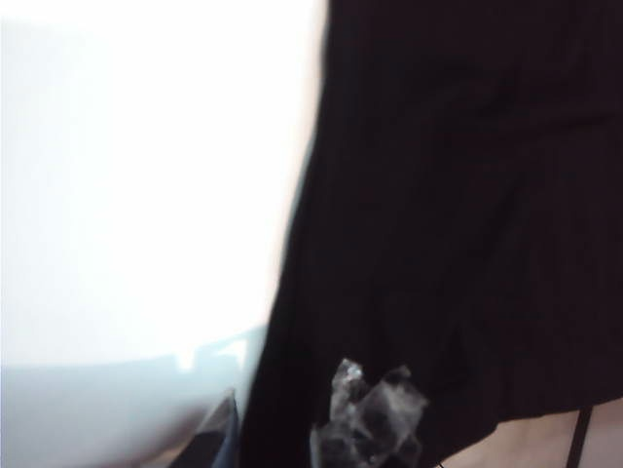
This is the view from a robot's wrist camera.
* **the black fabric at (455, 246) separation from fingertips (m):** 0.10
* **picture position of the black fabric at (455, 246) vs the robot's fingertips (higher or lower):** higher
